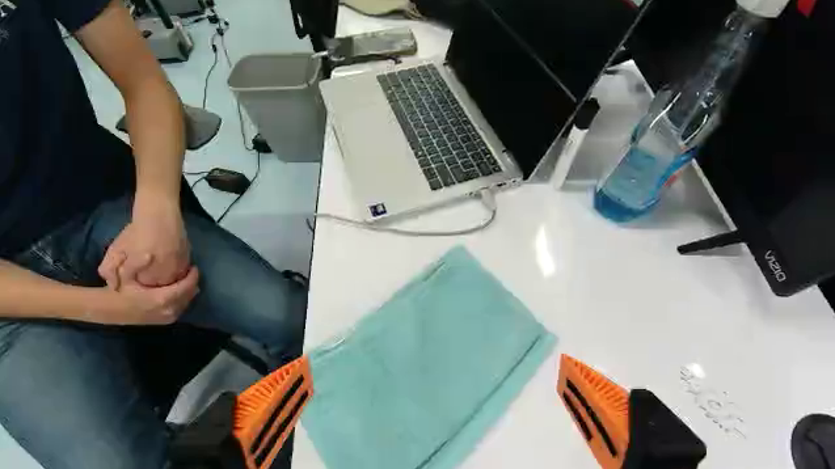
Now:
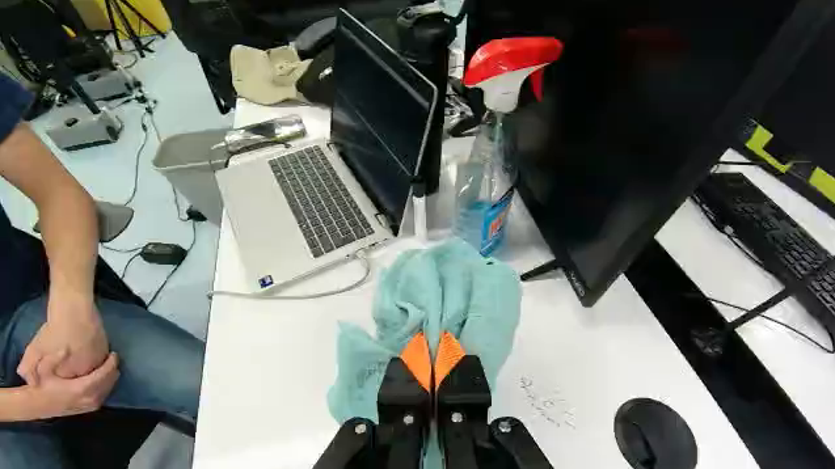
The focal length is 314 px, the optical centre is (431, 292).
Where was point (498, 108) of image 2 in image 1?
[759, 9]
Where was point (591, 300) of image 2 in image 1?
[790, 289]
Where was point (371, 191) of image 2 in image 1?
[497, 123]
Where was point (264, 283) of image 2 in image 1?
[376, 211]
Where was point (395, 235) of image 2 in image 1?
[525, 177]
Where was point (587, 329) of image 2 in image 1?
[765, 323]
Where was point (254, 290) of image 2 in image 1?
[364, 217]
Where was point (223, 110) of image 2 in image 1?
[300, 34]
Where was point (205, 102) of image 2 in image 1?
[278, 27]
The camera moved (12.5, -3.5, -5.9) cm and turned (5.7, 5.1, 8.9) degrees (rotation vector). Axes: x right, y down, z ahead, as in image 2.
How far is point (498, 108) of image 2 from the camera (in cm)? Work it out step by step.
Same point in image 1: (759, 9)
Lens distortion: too large to triangulate
Depth by eye ≈ 32.3 cm
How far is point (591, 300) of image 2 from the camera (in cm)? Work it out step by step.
Same point in image 1: (790, 289)
Lens distortion: too large to triangulate
Depth by eye ≈ 38.3 cm
